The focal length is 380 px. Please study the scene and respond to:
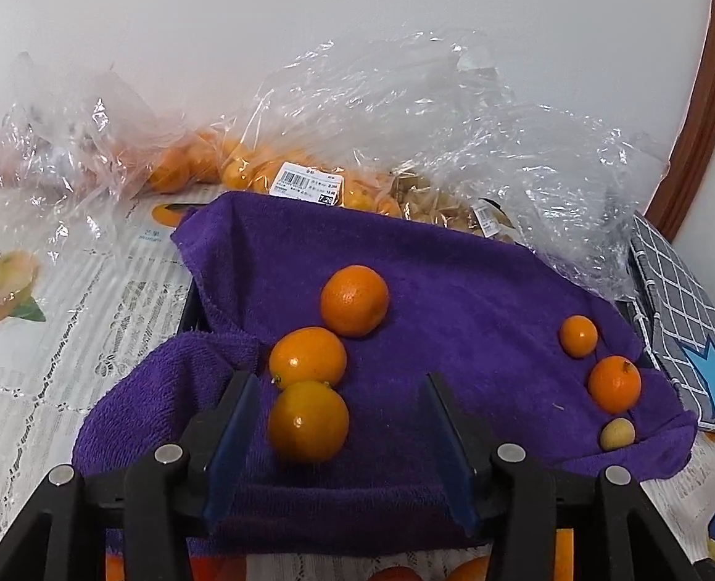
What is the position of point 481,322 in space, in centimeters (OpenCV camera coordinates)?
(9.0, 2.4, 26.5)

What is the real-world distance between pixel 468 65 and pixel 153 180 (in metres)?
0.366

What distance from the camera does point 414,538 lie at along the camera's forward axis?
0.125 meters

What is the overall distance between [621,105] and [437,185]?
0.386m

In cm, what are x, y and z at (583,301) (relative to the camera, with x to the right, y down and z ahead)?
(20.7, 1.1, 30.3)

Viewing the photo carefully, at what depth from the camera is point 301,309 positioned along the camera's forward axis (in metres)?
0.226

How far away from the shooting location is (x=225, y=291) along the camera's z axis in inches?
7.59

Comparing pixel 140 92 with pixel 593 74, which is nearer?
pixel 140 92

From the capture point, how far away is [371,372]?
20.3 centimetres

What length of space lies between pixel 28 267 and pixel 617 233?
1.682 feet

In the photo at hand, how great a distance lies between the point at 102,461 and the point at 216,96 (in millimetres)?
375

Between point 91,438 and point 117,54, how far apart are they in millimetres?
404

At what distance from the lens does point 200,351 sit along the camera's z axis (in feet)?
0.475

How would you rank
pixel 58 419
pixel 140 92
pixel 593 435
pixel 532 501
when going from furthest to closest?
pixel 140 92 → pixel 593 435 → pixel 58 419 → pixel 532 501

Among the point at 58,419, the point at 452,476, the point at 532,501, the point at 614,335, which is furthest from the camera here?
the point at 614,335

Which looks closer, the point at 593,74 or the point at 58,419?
the point at 58,419

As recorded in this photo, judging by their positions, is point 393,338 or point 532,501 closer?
point 532,501

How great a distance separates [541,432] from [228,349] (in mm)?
182

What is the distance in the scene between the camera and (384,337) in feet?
0.743

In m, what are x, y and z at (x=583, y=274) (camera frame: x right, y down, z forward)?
(0.209, -0.013, 0.306)

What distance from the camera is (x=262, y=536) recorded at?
0.112 meters

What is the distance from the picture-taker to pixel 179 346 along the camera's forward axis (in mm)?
138

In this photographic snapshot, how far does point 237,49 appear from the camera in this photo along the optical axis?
32.8 centimetres
